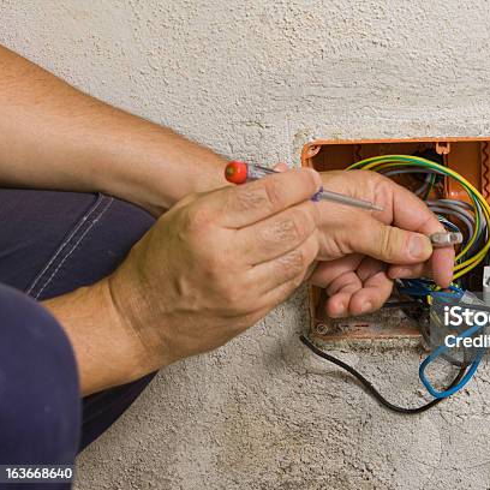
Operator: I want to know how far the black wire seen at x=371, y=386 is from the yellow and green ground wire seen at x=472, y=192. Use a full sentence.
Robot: Between the black wire seen at x=371, y=386 and the yellow and green ground wire seen at x=472, y=192, the distance is 0.192 meters.
